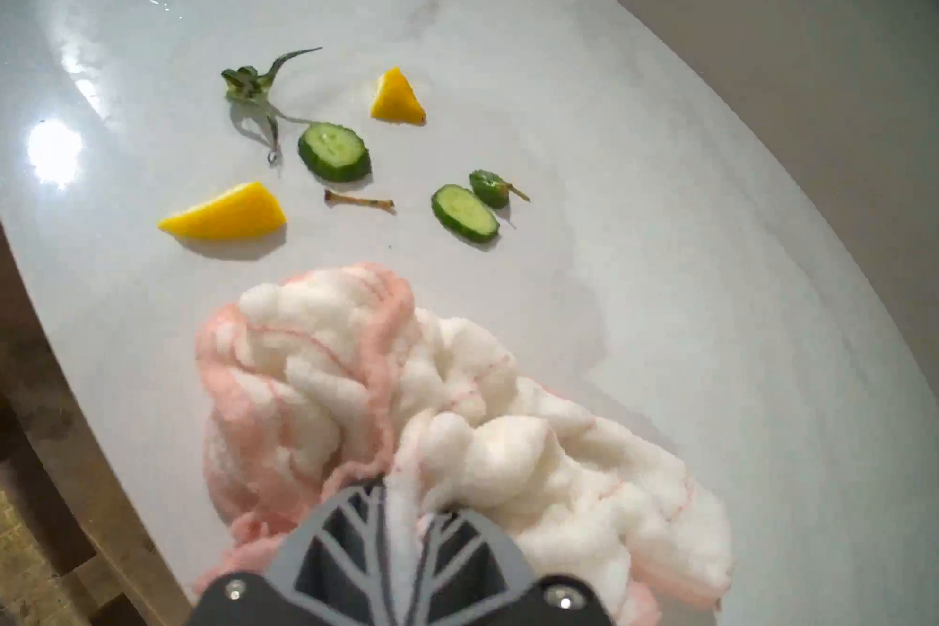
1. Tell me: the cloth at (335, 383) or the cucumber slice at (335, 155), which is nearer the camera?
I'd say the cloth.
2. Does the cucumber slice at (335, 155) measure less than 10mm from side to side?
Nope
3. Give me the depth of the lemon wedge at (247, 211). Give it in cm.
About 13.8cm from the camera.
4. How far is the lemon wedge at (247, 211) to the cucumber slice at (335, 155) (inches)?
My estimate is 1.9in.
